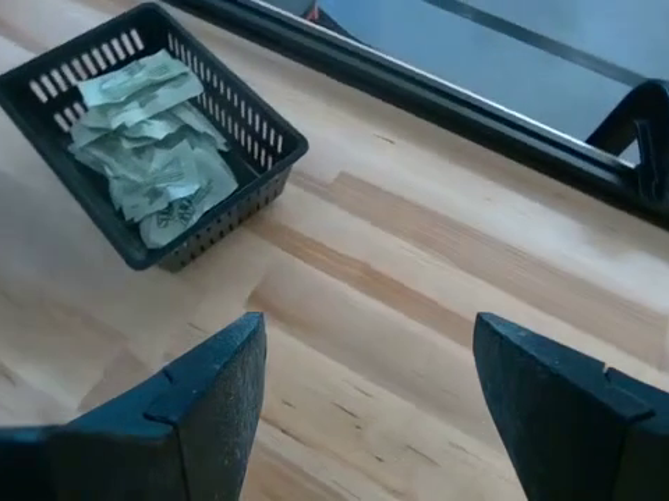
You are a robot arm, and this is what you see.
(1) So how much further back is the point at (647, 267) than the point at (283, 171), then, in m? Number only.
Solution: 0.048
(2) What depth does the camera see the point at (60, 373) at, in m? Number only.
Solution: 0.242
(3) the depth at the point at (590, 348), in m? Number only.
Solution: 0.265
(4) Which one's nearer, the point at (68, 390) or the point at (481, 297)?
Solution: point at (68, 390)
